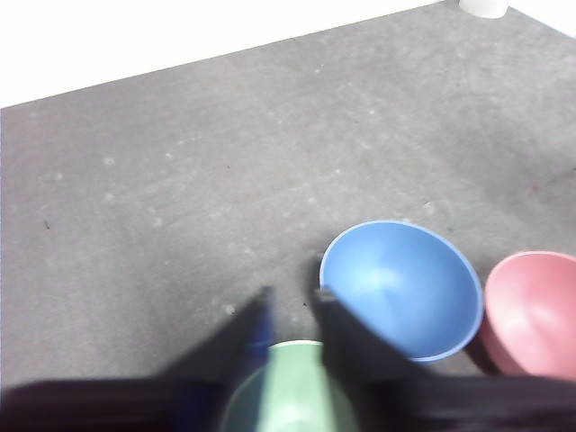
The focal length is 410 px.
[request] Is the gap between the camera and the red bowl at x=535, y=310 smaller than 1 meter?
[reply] Yep.
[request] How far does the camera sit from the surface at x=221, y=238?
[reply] Depth: 50.5 centimeters.
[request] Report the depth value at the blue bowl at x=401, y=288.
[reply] Roughly 45.3 centimeters.
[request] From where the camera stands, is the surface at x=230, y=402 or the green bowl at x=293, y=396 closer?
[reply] Pretty sure it's the surface at x=230, y=402.
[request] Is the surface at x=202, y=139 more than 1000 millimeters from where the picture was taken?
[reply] Nope.
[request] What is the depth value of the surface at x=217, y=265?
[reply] Approximately 47.8 centimeters.
